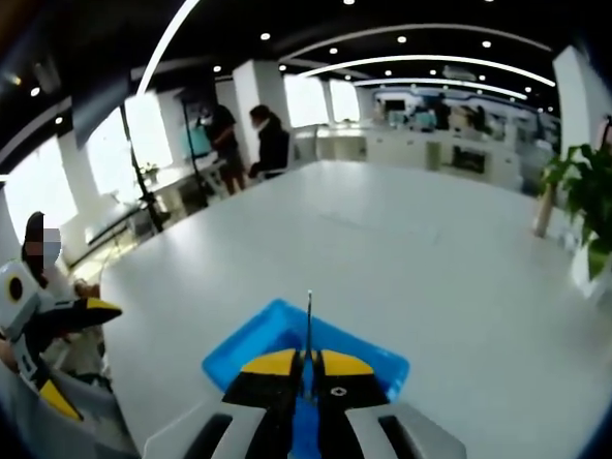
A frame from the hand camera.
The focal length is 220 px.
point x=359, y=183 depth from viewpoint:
0.8 m
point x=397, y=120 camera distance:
4.1 m
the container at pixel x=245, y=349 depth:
0.2 m
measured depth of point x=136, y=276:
0.4 m
